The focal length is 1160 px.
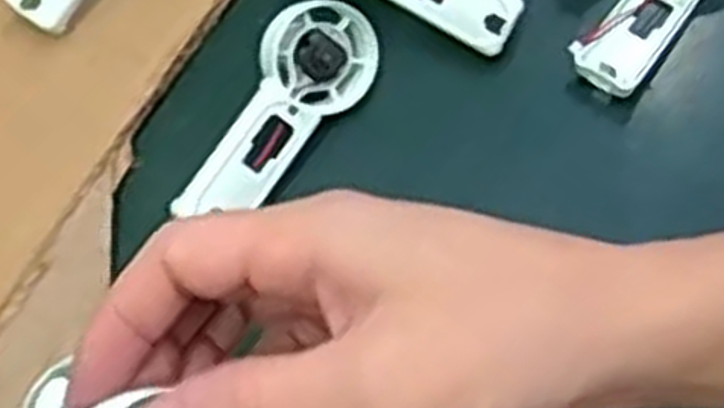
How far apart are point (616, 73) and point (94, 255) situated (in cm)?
19.4

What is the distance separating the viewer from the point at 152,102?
1.457 ft

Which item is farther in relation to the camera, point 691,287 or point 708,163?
point 708,163

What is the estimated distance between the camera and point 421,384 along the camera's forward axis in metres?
0.27

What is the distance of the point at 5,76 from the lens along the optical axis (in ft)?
1.48

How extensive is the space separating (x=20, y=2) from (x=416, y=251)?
0.23 m

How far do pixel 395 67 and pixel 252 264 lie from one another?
0.16m

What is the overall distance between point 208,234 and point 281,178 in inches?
4.81

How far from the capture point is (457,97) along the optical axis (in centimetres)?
44.1

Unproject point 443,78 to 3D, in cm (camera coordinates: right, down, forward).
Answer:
(3.1, -4.8, 44.0)

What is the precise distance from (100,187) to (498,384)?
0.21 m

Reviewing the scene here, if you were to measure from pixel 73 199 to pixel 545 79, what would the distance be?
17.2cm

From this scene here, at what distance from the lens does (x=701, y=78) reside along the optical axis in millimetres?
426

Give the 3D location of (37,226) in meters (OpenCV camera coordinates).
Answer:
(-0.110, 0.007, 0.430)

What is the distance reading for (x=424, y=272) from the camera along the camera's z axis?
28.2 cm

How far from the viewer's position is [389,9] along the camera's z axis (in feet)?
1.44

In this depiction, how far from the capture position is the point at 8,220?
432 millimetres

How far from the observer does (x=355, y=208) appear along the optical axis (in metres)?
0.30

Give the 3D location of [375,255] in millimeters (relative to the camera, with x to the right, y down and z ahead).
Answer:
(4, 12, 285)
